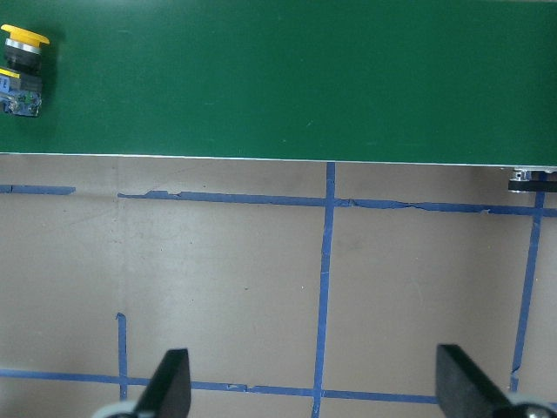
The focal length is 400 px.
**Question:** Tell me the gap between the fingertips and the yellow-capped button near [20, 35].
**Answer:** From the end effector fingertips to the yellow-capped button near [20, 35] it is 38.5cm.

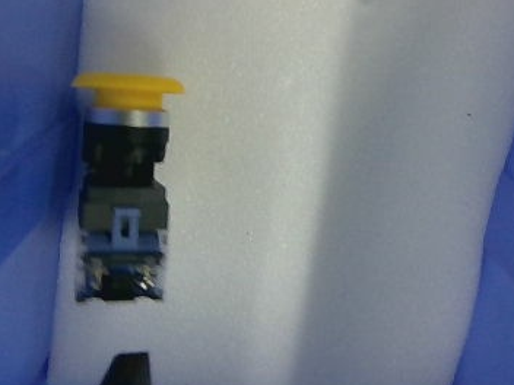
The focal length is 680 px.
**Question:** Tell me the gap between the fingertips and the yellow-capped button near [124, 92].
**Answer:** From the end effector fingertips to the yellow-capped button near [124, 92] it is 11.8cm.

